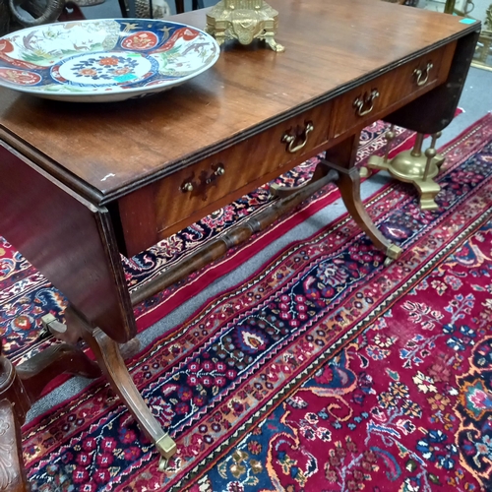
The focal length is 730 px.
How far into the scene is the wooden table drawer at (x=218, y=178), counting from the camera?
about 44.4 inches
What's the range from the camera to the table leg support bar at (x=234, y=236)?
about 59.3 inches
